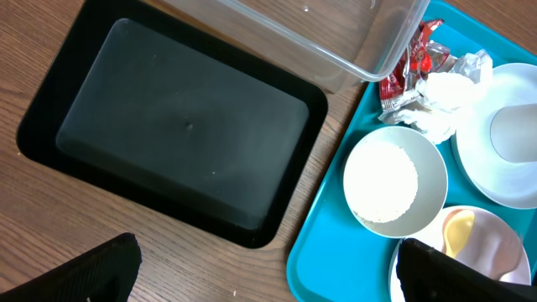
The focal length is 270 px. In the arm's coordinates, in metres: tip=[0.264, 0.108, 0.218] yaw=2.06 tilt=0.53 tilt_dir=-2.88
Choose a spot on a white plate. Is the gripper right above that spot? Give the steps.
White plate: at (489, 225)
Spot straight below the gripper: (242, 191)
Offset right in the image ≈ 0.307 m
Offset up in the image ≈ -0.041 m
Image right, in the arm's axes = (cos(yaw), sin(yaw)) = (cos(2.06), sin(2.06)) = (-0.470, 0.883)
Image up, in the arm's axes = (-sin(yaw), cos(yaw)) = (-0.883, -0.470)
Move = offset right × image right + offset up × image up = 0.307 × (-0.470, 0.883) + (-0.041) × (-0.883, -0.470) = (-0.108, 0.290) m
New position = tip + move = (0.264, 0.108) + (-0.108, 0.290) = (0.156, 0.398) m
Length of the move = √((-0.108)² + 0.290²) = 0.309 m
Lined up (within 0.02 m)? 0.309 ≥ 0.02, so no
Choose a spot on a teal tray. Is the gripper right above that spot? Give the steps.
Teal tray: at (338, 262)
Spot straight below the gripper: (242, 191)
Offset right in the image ≈ 0.117 m
Offset up in the image ≈ -0.086 m
Image right, in the arm's axes = (cos(yaw), sin(yaw)) = (cos(2.06), sin(2.06)) = (-0.470, 0.883)
Image up, in the arm's axes = (-sin(yaw), cos(yaw)) = (-0.883, -0.470)
Move = offset right × image right + offset up × image up = 0.117 × (-0.470, 0.883) + (-0.086) × (-0.883, -0.470) = (0.021, 0.144) m
New position = tip + move = (0.264, 0.108) + (0.021, 0.144) = (0.285, 0.252) m
Length of the move = √(0.021² + 0.144²) = 0.146 m
Lined up (within 0.02 m)? 0.146 ≥ 0.02, so no
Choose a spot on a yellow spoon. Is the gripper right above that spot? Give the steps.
Yellow spoon: at (457, 226)
Spot straight below the gripper: (242, 191)
Offset right in the image ≈ 0.269 m
Offset up in the image ≈ -0.042 m
Image right, in the arm's axes = (cos(yaw), sin(yaw)) = (cos(2.06), sin(2.06)) = (-0.470, 0.883)
Image up, in the arm's axes = (-sin(yaw), cos(yaw)) = (-0.883, -0.470)
Move = offset right × image right + offset up × image up = 0.269 × (-0.470, 0.883) + (-0.042) × (-0.883, -0.470) = (-0.089, 0.257) m
New position = tip + move = (0.264, 0.108) + (-0.089, 0.257) = (0.175, 0.365) m
Length of the move = √((-0.089)² + 0.257²) = 0.272 m
Lined up (within 0.02 m)? 0.272 ≥ 0.02, so no
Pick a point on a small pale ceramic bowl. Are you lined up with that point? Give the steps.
Small pale ceramic bowl: at (405, 137)
Spot straight below the gripper: (242, 191)
Offset right in the image ≈ 0.183 m
Offset up in the image ≈ 0.063 m
Image right, in the arm's axes = (cos(yaw), sin(yaw)) = (cos(2.06), sin(2.06)) = (-0.470, 0.883)
Image up, in the arm's axes = (-sin(yaw), cos(yaw)) = (-0.883, -0.470)
Move = offset right × image right + offset up × image up = 0.183 × (-0.470, 0.883) + 0.063 × (-0.883, -0.470) = (-0.142, 0.132) m
New position = tip + move = (0.264, 0.108) + (-0.142, 0.132) = (0.122, 0.240) m
Length of the move = √((-0.142)² + 0.132²) = 0.194 m
Lined up (within 0.02 m)? 0.194 ≥ 0.02, so no
